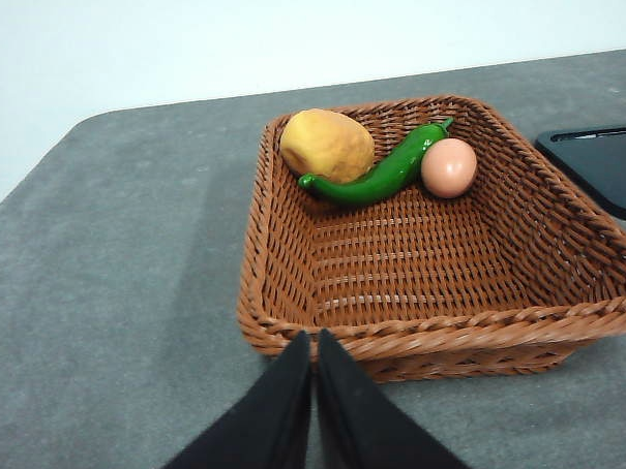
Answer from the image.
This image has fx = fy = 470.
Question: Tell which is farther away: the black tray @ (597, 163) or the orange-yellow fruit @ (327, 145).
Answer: The black tray

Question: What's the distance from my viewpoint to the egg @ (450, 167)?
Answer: 359 mm

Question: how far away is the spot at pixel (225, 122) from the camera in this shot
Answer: 620 mm

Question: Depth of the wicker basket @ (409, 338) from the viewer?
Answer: 196 mm

